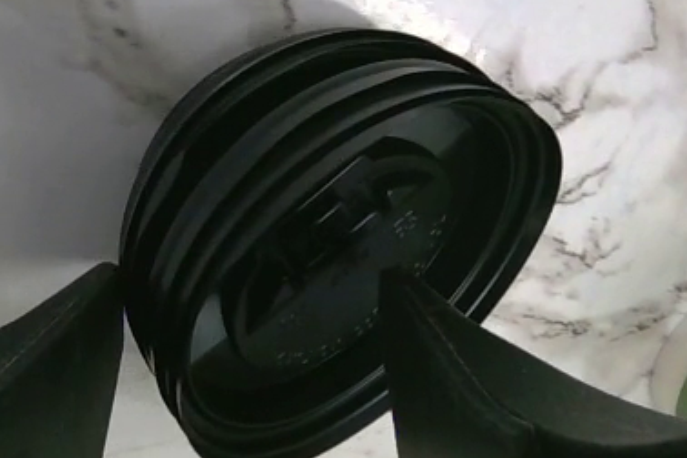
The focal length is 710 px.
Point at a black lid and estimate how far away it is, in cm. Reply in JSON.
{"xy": [338, 157], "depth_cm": 12.9}
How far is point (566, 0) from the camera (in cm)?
17.5
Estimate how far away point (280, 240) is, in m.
0.145
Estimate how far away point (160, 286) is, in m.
0.134
